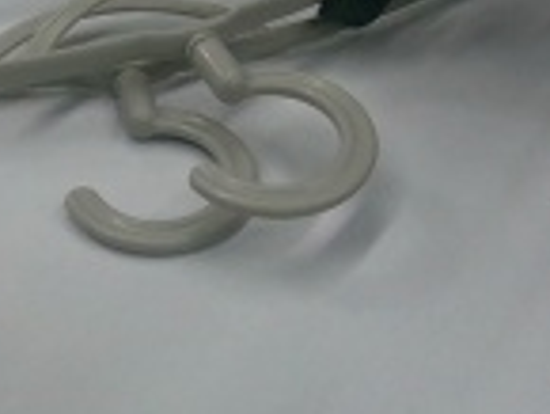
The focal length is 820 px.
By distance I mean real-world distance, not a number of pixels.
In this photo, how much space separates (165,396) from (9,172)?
10.3cm

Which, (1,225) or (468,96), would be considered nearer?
(1,225)

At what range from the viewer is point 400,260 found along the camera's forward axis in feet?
0.844

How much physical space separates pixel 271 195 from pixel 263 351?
0.154ft

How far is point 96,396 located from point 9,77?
0.134m

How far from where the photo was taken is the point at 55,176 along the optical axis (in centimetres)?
27.0

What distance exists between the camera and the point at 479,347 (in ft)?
0.772

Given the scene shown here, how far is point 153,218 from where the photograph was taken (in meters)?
0.260

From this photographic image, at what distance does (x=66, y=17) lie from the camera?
1.041ft

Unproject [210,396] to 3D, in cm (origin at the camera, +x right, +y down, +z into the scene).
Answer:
(-1.7, 4.9, 21.5)

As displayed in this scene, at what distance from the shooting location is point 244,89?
0.945 feet

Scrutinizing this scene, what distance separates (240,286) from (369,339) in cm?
4.0

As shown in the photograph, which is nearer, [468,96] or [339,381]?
[339,381]

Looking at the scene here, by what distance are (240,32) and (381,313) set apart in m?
0.126

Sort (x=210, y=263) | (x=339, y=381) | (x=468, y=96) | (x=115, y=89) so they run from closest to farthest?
(x=339, y=381) → (x=210, y=263) → (x=115, y=89) → (x=468, y=96)

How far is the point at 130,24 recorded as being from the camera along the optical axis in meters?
0.333

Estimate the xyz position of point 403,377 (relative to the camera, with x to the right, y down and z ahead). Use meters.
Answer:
(0.034, 0.046, 0.226)

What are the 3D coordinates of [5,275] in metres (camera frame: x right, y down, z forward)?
(-0.080, 0.020, 0.237)

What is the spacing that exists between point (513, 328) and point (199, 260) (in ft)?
0.304

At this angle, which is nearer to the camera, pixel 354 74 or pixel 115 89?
pixel 115 89

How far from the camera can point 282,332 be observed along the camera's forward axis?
233mm

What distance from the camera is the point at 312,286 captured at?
0.246m

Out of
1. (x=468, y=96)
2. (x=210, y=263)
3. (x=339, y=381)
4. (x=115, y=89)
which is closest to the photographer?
(x=339, y=381)
